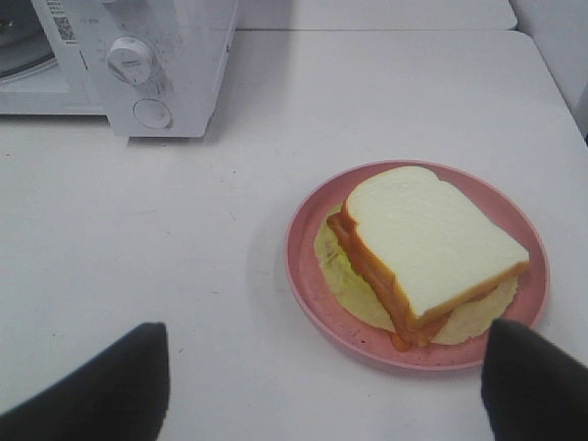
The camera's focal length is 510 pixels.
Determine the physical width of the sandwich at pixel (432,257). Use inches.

Approximately 4.3 in

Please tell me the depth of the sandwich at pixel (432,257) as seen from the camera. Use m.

Approximately 0.375 m

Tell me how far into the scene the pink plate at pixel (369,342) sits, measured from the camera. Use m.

Approximately 0.382 m

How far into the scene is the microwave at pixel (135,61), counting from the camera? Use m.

Approximately 0.440 m

